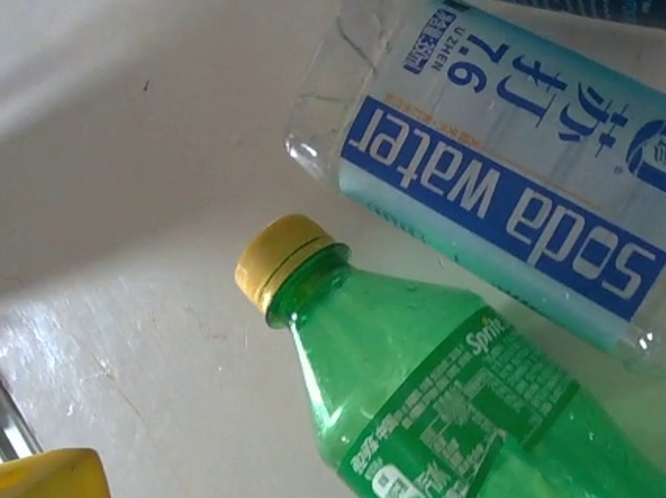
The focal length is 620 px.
If you stuck a marker halfway between the green bottle @ (x=465, y=437) and the yellow cap @ (x=274, y=255), which side of the marker would the green bottle @ (x=465, y=437) be on, right or left?
A: left
B: right
B: right

If a tool sweeps the green bottle @ (x=465, y=437) leftward in the camera image, does the green bottle @ (x=465, y=437) get closer to the yellow cap @ (x=274, y=255)?
A: no
B: yes
B: yes

